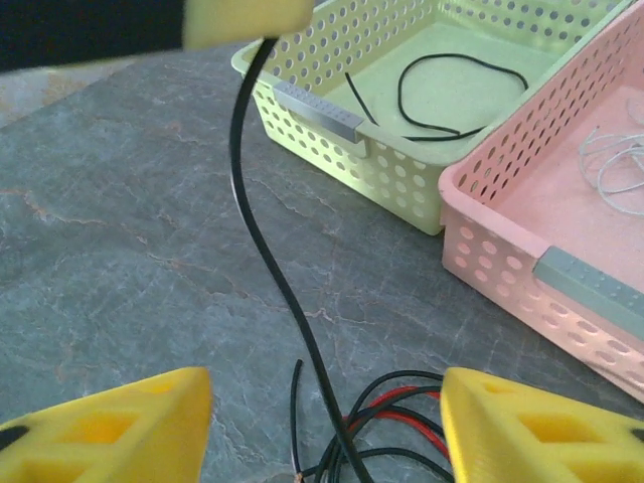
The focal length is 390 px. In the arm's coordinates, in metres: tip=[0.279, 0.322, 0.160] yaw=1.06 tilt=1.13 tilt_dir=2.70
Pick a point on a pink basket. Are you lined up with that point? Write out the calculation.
Pink basket: at (519, 200)
Spot straight below the gripper: (362, 474)
Offset right in the image ≈ 0.127 m
Offset up in the image ≈ 0.173 m
Image right, in the arm's axes = (cos(yaw), sin(yaw)) = (cos(1.06), sin(1.06)) = (0.489, 0.872)
Image up, in the arm's axes = (-sin(yaw), cos(yaw)) = (-0.872, 0.489)
Move = offset right · image right + offset up · image up = 0.127 · (0.489, 0.872) + 0.173 · (-0.872, 0.489) = (-0.089, 0.195) m
New position = tip + move = (0.279, 0.322) + (-0.089, 0.195) = (0.190, 0.517) m
Distance to move = √((-0.089)² + 0.195²) = 0.214 m
Lined up (within 0.02 m)? 0.214 ≥ 0.02, so no
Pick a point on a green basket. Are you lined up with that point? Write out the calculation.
Green basket: at (367, 39)
Spot straight below the gripper: (362, 474)
Offset right in the image ≈ 0.029 m
Offset up in the image ≈ 0.382 m
Image right, in the arm's axes = (cos(yaw), sin(yaw)) = (cos(1.06), sin(1.06)) = (0.489, 0.872)
Image up, in the arm's axes = (-sin(yaw), cos(yaw)) = (-0.872, 0.489)
Move = offset right · image right + offset up · image up = 0.029 · (0.489, 0.872) + 0.382 · (-0.872, 0.489) = (-0.319, 0.212) m
New position = tip + move = (0.279, 0.322) + (-0.319, 0.212) = (-0.040, 0.534) m
Distance to move = √((-0.319)² + 0.212²) = 0.383 m
Lined up (within 0.02 m)? 0.383 ≥ 0.02, so no
